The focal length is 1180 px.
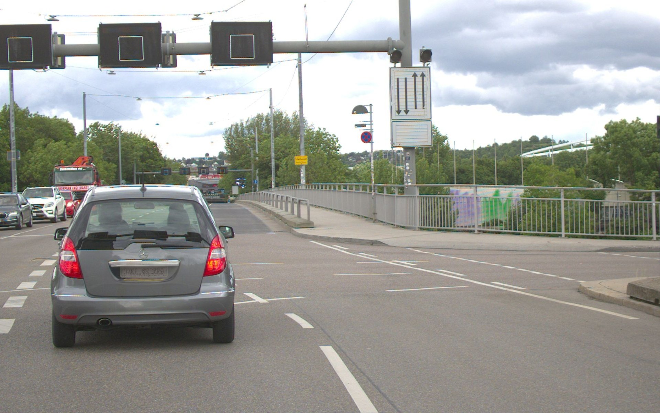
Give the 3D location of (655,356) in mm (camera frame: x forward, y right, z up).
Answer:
(10733, 2983, -1389)

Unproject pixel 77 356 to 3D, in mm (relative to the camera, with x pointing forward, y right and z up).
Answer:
(10815, -2296, -1404)

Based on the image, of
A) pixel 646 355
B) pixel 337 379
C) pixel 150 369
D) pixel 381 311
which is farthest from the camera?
pixel 381 311

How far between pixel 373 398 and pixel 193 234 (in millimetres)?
3209

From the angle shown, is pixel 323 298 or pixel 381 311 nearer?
pixel 381 311

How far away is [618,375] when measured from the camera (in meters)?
9.66

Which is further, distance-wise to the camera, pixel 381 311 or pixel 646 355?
pixel 381 311

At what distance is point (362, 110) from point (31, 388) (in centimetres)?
2708

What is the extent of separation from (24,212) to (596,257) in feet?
93.0

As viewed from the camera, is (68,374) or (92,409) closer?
(92,409)

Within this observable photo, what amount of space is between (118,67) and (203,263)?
25.5 m

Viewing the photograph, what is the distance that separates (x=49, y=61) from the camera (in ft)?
112

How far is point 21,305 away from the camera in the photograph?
15.7 metres

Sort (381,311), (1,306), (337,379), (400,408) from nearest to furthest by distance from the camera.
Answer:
(400,408) < (337,379) < (381,311) < (1,306)

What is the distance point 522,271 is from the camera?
840 inches

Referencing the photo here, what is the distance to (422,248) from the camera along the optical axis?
96.1ft

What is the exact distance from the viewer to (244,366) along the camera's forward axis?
10.3m

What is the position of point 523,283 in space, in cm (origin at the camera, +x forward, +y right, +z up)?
(1898, 315, -130)

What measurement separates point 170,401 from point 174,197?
2.72m

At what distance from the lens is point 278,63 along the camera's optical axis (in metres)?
35.4

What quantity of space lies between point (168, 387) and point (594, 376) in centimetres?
346

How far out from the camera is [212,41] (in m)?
35.1

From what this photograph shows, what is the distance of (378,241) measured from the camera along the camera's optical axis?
101 ft
